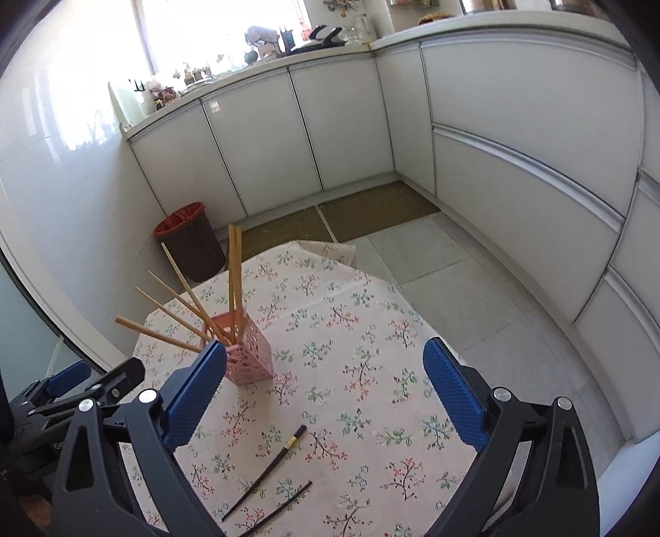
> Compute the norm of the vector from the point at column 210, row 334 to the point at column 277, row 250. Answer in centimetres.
approximately 29.3 centimetres
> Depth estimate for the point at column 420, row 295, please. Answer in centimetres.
approximately 74.8 centimetres
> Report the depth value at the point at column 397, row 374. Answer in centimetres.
approximately 32.8 centimetres
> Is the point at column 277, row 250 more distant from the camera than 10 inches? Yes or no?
yes
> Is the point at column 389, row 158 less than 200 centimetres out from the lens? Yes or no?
yes
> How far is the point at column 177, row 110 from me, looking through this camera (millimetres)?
approximately 810 millimetres
